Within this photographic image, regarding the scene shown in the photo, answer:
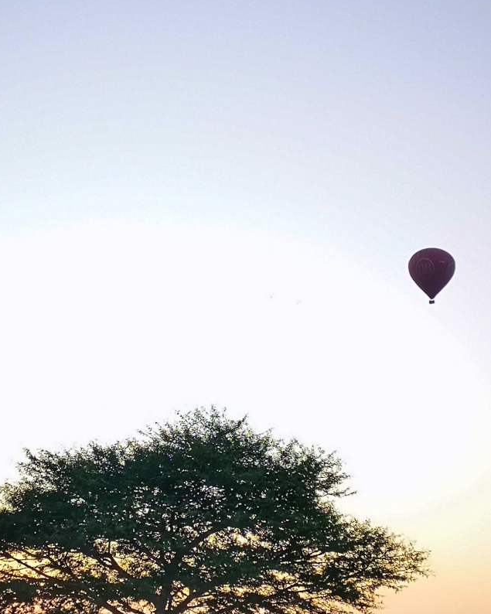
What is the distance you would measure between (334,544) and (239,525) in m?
3.38

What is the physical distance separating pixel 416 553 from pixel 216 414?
8.82 m

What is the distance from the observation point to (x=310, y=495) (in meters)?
26.1

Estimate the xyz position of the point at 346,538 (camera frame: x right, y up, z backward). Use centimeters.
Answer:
(348, -805, -2519)

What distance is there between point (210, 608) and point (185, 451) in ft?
17.7

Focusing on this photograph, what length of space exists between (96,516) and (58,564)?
242 cm

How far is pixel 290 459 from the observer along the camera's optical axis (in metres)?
26.6

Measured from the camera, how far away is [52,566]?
82.9 feet

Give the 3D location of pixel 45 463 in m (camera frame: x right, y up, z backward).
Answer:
(-7.15, -5.65, -26.65)

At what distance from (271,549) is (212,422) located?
5171mm

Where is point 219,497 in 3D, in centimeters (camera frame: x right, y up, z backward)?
(-91, -662, -2542)

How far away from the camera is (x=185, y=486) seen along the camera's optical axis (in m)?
25.2

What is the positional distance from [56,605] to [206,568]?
5.73 meters

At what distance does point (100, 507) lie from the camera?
2500 cm

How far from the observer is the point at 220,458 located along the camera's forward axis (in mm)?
25339

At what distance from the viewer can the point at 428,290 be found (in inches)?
939

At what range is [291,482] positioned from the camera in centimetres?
2593

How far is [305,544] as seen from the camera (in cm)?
2478
